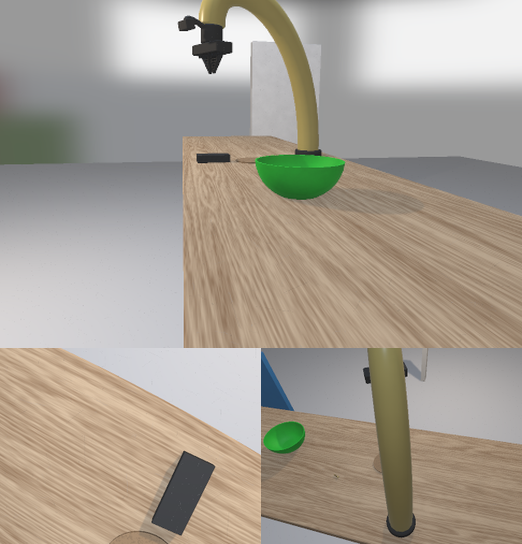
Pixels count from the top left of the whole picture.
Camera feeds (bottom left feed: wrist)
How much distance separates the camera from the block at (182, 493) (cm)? 32.3 cm.
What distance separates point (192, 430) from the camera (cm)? 33.9 cm.
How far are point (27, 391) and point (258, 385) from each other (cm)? 80.9 cm.
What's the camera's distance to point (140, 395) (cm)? 34.5 cm.
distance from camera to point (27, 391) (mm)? 368 mm.
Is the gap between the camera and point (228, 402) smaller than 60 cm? Nope.
